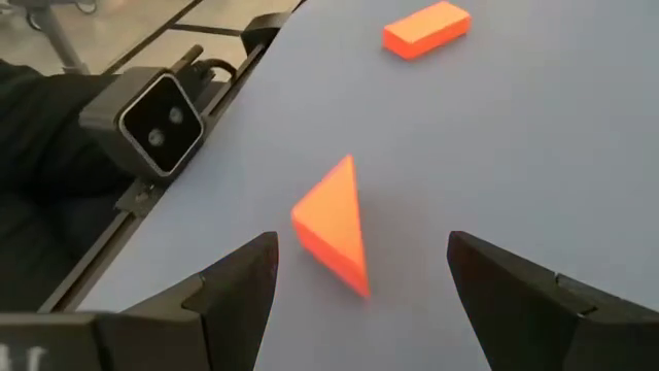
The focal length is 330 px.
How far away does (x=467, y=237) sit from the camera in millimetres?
99

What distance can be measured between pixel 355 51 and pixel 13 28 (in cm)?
282.2

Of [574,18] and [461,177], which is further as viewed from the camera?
[574,18]

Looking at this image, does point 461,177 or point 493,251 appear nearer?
point 493,251

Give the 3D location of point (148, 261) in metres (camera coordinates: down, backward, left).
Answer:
(0.037, -0.165, 0.091)

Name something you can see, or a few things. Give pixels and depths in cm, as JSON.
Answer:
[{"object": "red triangle", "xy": [333, 225], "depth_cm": 13.5}]

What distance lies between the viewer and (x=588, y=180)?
17.0cm

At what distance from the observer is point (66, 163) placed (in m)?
0.455

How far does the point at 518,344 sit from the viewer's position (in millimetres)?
72

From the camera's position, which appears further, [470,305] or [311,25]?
[311,25]

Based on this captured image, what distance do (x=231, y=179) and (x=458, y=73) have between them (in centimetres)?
16.7

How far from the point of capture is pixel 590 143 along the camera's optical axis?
0.183 metres

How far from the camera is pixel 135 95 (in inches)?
6.06

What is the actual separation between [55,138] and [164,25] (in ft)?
6.944

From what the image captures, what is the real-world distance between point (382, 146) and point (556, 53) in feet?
0.495

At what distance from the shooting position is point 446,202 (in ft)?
0.559

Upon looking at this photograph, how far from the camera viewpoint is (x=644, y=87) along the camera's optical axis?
20.5 cm

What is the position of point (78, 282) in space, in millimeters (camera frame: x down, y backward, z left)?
(47, -162, 125)
